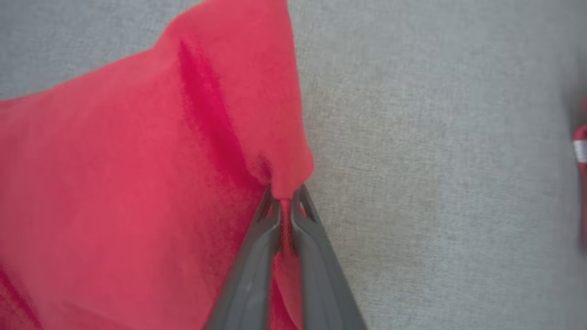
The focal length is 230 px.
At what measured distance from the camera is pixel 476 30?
0.553ft

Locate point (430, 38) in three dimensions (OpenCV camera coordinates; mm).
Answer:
(102, -106, 163)

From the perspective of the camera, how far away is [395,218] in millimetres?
145

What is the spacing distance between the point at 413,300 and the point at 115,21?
0.907ft

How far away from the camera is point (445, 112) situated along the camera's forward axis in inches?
6.09

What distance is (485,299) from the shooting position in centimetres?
14.5

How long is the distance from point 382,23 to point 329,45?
4.6 cm

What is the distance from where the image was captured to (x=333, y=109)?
0.489 feet

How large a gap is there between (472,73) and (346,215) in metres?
0.143

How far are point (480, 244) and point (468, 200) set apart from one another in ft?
0.099

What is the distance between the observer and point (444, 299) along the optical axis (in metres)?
0.144

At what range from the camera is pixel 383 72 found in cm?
15.5

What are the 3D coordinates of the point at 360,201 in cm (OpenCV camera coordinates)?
(4.2, 1.3, 14.4)

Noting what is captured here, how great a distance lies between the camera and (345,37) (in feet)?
0.516

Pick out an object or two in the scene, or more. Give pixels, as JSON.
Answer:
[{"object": "garment", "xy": [137, 183]}]
